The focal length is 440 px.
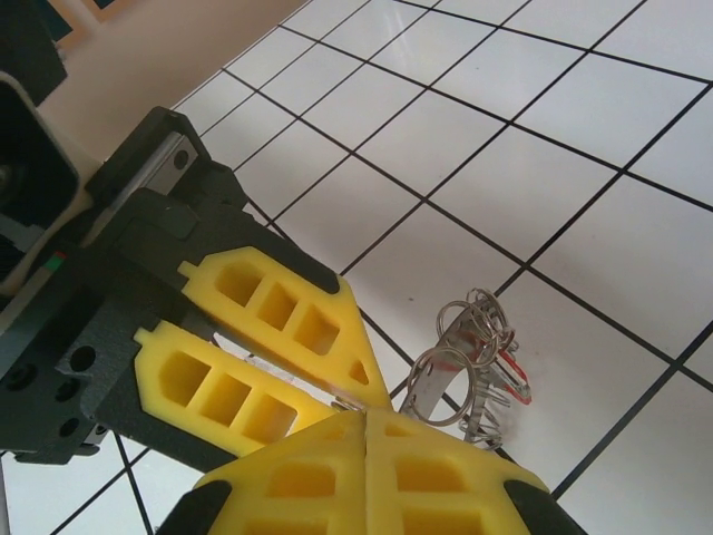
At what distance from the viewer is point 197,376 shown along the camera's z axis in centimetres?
11.0

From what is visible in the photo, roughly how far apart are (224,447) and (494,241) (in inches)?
10.01

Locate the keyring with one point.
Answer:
[475,362]

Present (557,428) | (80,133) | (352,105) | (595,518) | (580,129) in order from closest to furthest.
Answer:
1. (595,518)
2. (557,428)
3. (580,129)
4. (352,105)
5. (80,133)

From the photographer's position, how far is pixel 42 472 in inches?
13.37

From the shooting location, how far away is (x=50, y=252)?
119 millimetres

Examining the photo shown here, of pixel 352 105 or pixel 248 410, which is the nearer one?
pixel 248 410

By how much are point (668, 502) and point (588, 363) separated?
7.3 centimetres

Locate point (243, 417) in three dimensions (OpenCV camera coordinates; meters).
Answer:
(-0.027, 0.034, 0.104)

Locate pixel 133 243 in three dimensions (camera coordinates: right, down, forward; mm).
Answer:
(-57, -7, 111)

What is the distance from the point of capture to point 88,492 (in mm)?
317

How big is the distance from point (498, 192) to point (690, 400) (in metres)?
0.179

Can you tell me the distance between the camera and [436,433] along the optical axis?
78mm

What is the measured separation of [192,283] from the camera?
110mm

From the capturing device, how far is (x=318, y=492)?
0.238ft

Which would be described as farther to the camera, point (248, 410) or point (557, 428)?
point (557, 428)

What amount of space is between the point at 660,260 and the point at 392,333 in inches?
6.75

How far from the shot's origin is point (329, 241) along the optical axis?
0.365 metres
